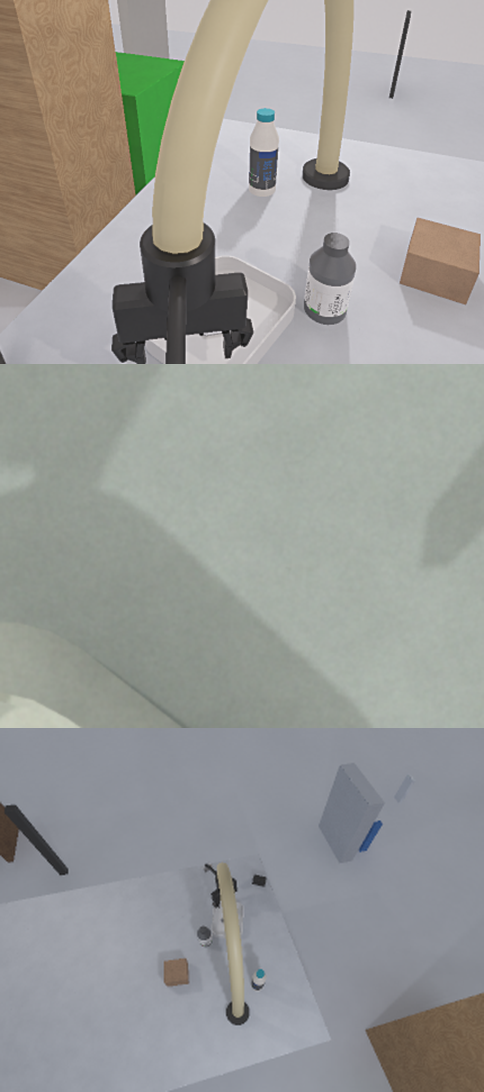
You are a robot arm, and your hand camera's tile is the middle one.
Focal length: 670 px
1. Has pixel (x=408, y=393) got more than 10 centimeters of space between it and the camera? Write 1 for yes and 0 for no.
1
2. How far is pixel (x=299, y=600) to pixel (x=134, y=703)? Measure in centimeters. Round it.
5 centimeters
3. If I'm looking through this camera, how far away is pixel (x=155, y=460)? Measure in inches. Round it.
It's roughly 6 inches from the lens.
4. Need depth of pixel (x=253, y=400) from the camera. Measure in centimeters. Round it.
Maybe 15 centimeters.
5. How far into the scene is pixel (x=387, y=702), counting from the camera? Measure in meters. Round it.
0.19 meters or so.
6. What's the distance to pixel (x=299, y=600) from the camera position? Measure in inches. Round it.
7 inches, roughly.
